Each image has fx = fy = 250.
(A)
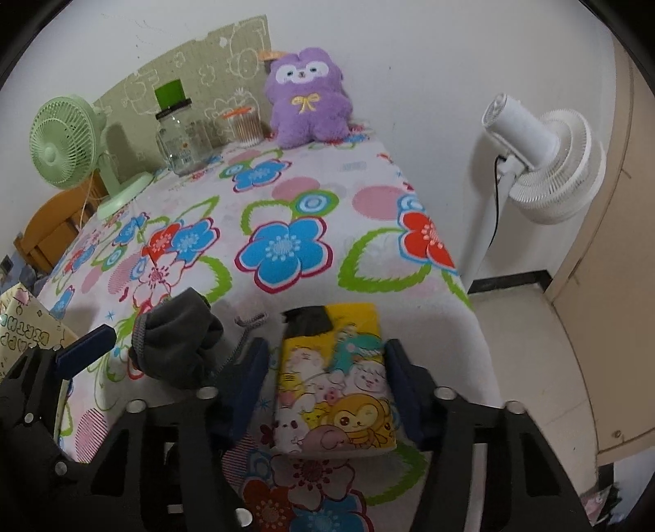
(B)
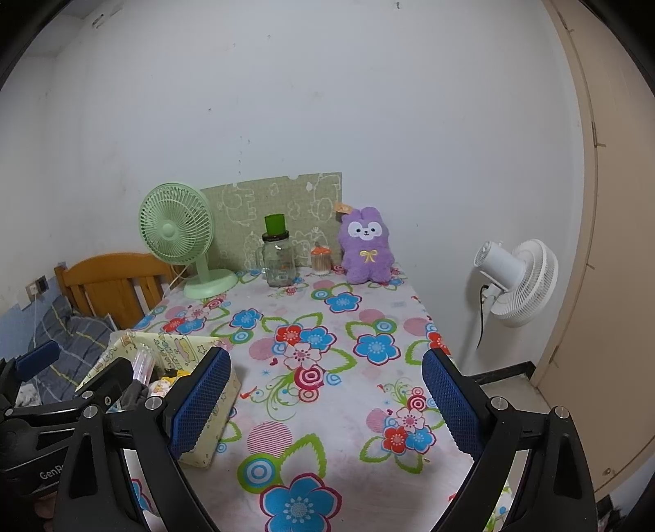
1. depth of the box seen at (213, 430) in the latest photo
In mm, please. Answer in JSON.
{"estimate_mm": 248}
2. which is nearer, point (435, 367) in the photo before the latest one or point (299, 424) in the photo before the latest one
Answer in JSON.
{"estimate": "point (299, 424) in the photo before the latest one"}
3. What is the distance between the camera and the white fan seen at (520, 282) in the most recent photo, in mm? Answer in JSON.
{"estimate_mm": 573}
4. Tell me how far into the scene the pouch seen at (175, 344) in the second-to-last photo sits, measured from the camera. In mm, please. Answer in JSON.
{"estimate_mm": 111}
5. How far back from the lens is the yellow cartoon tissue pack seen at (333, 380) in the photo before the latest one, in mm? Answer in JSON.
{"estimate_mm": 97}
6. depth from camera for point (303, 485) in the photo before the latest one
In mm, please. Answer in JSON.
{"estimate_mm": 90}
